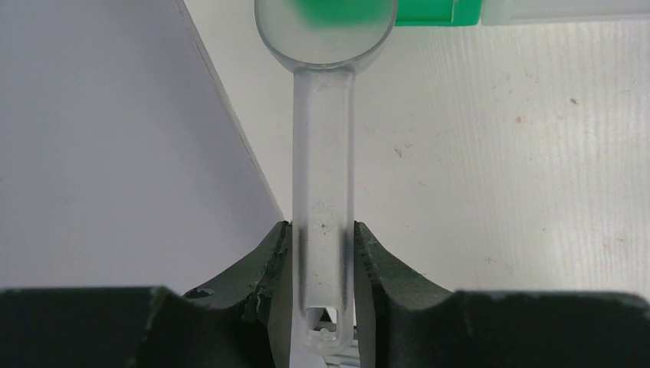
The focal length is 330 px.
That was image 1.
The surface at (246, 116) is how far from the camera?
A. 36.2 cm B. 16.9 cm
A
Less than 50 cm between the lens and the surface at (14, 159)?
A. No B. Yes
B
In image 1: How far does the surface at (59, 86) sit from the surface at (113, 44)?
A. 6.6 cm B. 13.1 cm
A
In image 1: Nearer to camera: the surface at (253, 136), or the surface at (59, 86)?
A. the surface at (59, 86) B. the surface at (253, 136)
A
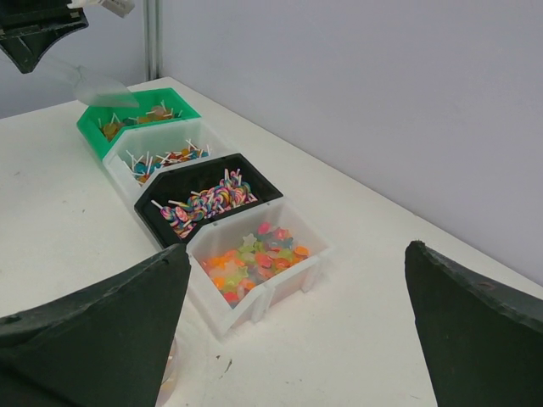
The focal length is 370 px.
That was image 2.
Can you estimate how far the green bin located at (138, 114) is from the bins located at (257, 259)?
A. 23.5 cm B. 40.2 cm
B
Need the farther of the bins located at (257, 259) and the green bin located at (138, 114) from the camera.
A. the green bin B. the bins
A
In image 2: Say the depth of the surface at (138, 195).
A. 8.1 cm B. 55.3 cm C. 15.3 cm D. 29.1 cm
B
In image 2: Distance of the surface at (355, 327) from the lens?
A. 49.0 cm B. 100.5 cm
A
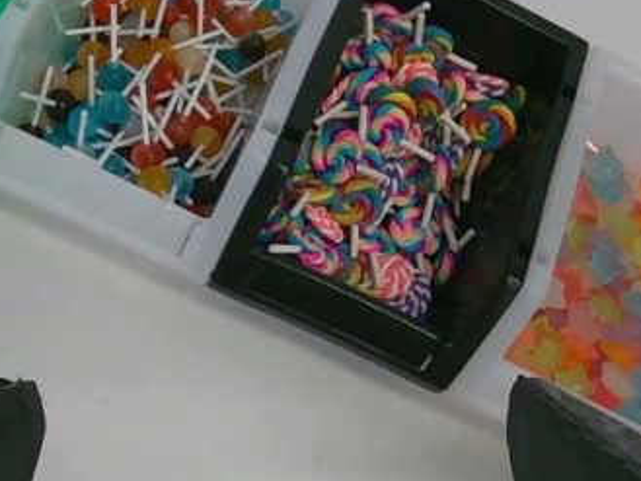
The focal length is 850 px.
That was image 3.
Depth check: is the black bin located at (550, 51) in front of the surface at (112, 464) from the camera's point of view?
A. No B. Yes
A
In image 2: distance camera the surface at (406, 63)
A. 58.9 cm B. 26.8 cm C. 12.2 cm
A
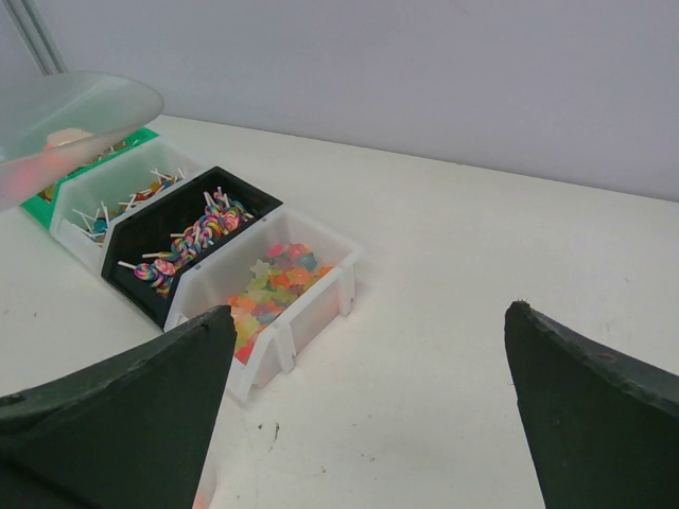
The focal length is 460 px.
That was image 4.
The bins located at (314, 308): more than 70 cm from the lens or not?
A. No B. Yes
A
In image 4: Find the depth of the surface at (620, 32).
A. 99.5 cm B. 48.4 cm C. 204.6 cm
B
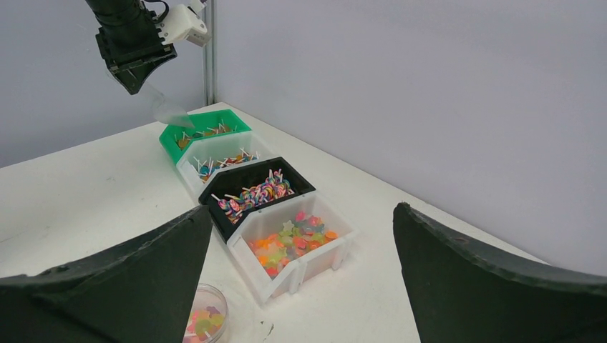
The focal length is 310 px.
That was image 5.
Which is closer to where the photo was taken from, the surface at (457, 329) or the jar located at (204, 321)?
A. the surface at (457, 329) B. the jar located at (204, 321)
A
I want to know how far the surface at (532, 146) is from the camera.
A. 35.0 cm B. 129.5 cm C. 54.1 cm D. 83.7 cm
C
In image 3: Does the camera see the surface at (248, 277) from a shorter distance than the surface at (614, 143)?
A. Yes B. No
A
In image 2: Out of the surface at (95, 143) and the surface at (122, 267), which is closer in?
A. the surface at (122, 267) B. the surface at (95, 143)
A
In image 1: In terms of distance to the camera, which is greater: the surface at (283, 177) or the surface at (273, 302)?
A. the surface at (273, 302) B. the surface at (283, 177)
B
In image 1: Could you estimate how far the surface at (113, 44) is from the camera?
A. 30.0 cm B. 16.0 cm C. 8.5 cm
A
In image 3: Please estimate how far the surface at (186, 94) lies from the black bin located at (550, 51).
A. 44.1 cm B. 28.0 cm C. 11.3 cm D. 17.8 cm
D
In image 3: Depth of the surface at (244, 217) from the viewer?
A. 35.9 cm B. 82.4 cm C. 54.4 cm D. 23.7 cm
A
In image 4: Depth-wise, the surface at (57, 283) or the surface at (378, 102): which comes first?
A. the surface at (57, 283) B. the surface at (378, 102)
A
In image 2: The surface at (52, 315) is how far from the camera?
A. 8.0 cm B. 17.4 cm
A
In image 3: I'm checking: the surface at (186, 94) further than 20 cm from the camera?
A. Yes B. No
A
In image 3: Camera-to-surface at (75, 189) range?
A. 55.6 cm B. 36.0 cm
B
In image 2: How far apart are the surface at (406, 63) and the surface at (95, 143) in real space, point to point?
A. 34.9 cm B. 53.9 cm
B
